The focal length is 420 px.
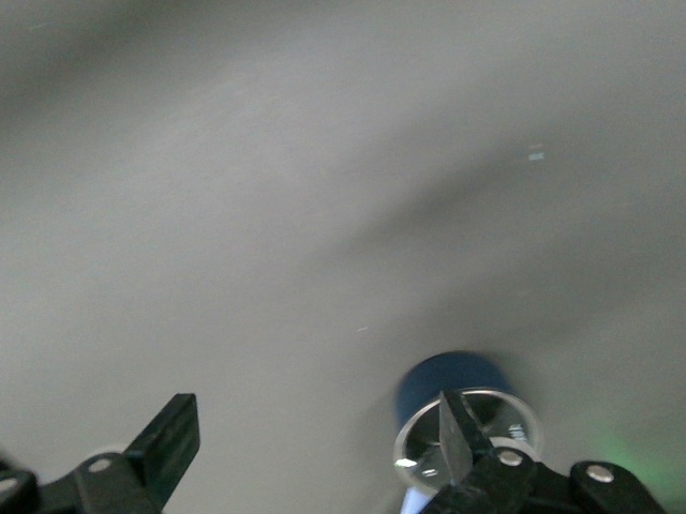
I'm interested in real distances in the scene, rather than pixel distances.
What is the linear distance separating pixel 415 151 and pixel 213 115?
21.8 cm

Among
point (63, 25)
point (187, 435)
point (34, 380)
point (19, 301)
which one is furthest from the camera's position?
point (34, 380)

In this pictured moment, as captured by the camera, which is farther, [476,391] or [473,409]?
[473,409]

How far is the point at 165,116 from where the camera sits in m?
0.435

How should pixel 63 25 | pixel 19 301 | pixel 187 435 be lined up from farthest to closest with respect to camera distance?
pixel 19 301
pixel 63 25
pixel 187 435

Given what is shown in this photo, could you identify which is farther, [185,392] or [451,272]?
[185,392]

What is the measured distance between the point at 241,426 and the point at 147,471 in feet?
1.659

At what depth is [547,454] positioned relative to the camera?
2.008ft

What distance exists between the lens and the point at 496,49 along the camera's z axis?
418 millimetres

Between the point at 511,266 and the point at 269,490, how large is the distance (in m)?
0.484

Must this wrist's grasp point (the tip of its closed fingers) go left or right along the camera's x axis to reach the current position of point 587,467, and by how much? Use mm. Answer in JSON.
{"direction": "right", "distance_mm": 69}

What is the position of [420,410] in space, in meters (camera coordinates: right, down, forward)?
(0.085, 0.171, 0.475)

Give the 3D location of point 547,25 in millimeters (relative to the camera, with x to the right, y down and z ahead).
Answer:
(200, -236, 411)

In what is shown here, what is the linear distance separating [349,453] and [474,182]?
0.418m

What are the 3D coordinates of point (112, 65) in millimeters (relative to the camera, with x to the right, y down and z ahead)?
(-238, -198, 417)

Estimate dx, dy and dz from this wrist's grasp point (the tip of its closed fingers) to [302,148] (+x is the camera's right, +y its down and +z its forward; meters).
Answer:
(-0.037, -0.185, 0.285)

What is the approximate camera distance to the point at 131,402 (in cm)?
56.4

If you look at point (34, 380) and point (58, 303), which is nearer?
point (58, 303)

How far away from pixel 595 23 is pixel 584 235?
22.4 cm

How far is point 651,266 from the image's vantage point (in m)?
0.506

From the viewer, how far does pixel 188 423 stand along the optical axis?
0.474 ft

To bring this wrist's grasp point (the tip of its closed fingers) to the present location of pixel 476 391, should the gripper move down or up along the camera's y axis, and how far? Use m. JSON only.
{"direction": "down", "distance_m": 0.084}

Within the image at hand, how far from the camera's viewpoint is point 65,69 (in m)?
0.417

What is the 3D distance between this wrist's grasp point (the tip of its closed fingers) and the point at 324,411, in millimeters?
438

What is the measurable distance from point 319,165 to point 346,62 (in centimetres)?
10.7

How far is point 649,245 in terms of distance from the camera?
1.631ft

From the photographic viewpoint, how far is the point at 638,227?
48.8 cm
